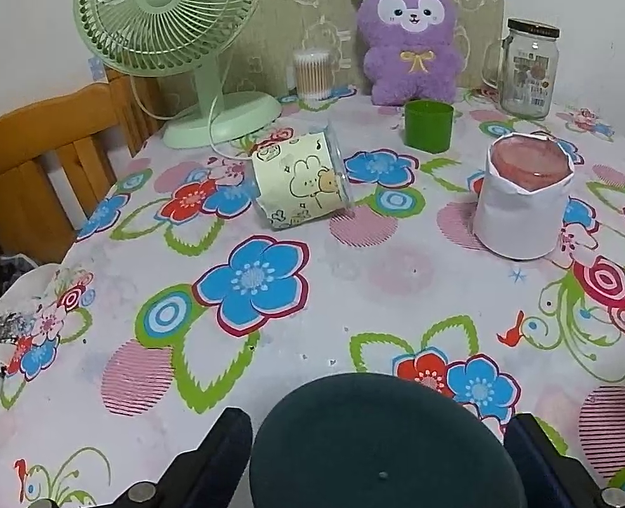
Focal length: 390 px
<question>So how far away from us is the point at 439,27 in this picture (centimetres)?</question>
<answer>45.1 cm.</answer>
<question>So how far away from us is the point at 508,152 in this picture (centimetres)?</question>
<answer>23.4 cm.</answer>
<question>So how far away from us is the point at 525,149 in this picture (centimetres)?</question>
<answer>23.3 cm.</answer>
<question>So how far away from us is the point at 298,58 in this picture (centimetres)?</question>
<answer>52.9 cm.</answer>
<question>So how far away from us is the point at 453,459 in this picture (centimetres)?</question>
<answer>6.8 cm.</answer>
